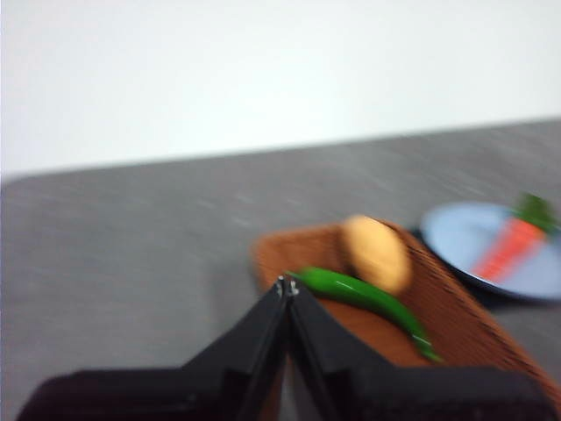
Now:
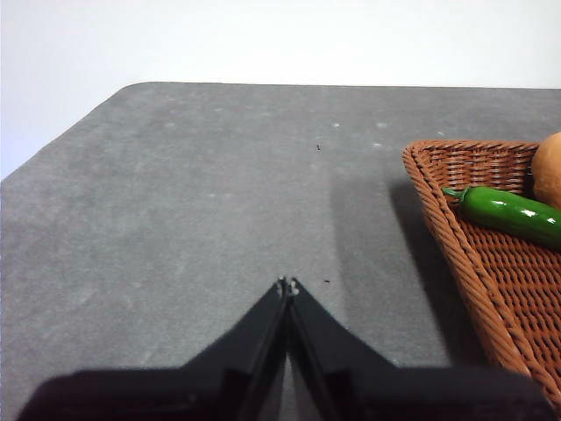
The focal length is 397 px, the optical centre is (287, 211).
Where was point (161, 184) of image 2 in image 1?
[52, 306]
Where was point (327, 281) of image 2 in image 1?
hidden
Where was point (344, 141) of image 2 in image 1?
[214, 223]
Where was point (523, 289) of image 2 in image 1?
hidden
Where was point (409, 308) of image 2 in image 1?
hidden
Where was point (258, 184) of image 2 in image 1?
[142, 286]
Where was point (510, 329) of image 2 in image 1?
hidden
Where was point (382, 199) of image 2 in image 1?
[247, 280]
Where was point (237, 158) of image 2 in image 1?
[120, 260]
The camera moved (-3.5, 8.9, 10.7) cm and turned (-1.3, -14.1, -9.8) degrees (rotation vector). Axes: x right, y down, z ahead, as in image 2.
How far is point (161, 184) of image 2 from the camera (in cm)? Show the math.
In image 1: (52, 306)
Lens distortion: small
With the camera's turn undone = (52, 306) rotated by (1.3, 14.1, 9.8) degrees = (159, 258)
Shift in y = 258 - 184 = 74 px
Pixels from centre = 258 - 211 = 47 px
Depth = (focal length * move down - pixels from centre * move ahead) / shift = (397 * 8.9 - 47 * 10.7) / 74 = (3533.3 - 502.9) / 74 = 3030.4 / 74 = 41.0 cm
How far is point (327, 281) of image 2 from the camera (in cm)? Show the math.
In image 1: hidden, so can't triangulate
Estimated depth ~ 29.9 cm
